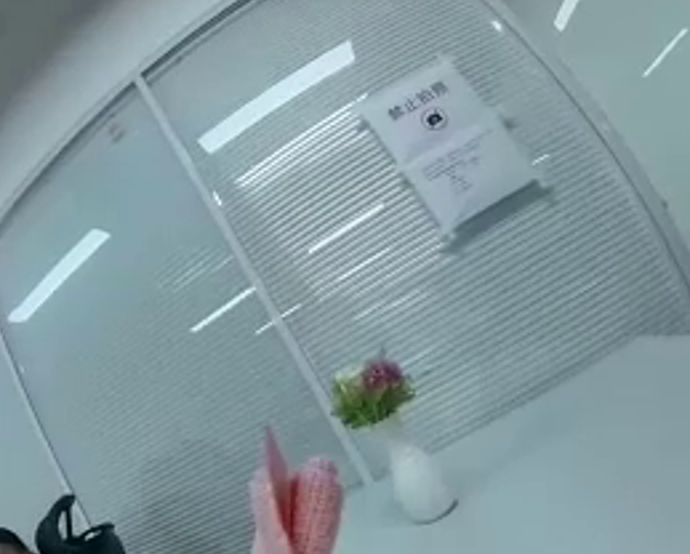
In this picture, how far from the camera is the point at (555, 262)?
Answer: about 1.140 metres
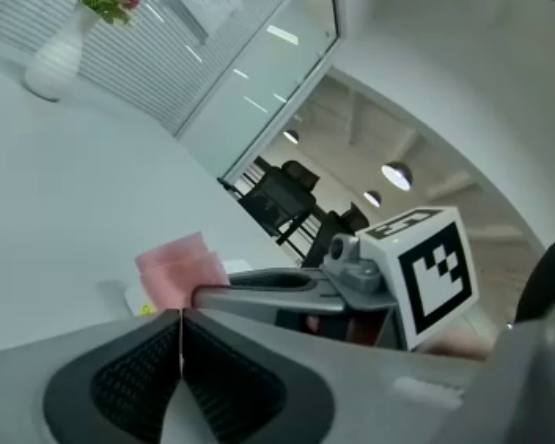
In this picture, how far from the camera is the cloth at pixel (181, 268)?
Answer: about 0.166 metres
